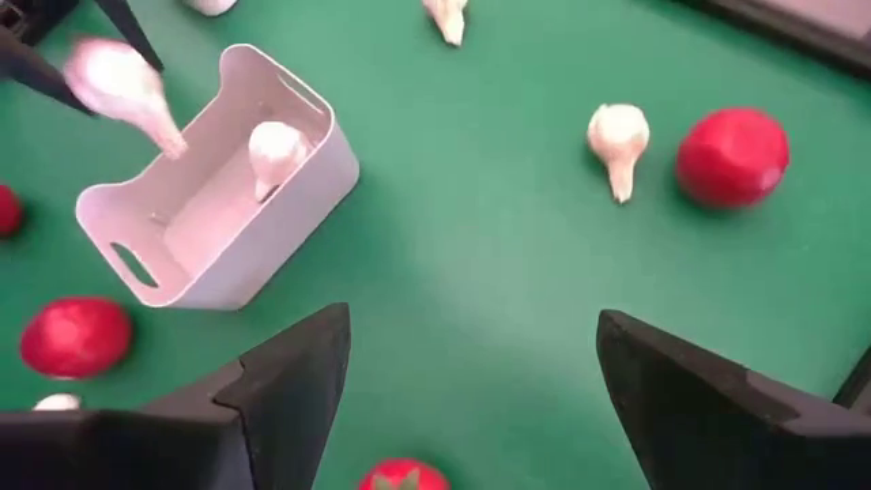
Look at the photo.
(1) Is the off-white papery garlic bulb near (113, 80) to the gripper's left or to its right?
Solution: Looks like left.
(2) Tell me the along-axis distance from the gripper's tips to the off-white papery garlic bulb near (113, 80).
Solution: About 14.5 cm along the axis.
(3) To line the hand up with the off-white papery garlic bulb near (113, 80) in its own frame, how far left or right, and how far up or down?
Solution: The in-plane displacement from the gripper axis to the off-white papery garlic bulb near (113, 80) amounts to 17.7 cm to the left and 5.7 cm up.
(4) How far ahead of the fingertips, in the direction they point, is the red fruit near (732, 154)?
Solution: Something like 19.4 cm.
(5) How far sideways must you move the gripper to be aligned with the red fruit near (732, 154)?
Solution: Roughly 18.3 cm to the right for the red fruit near (732, 154).
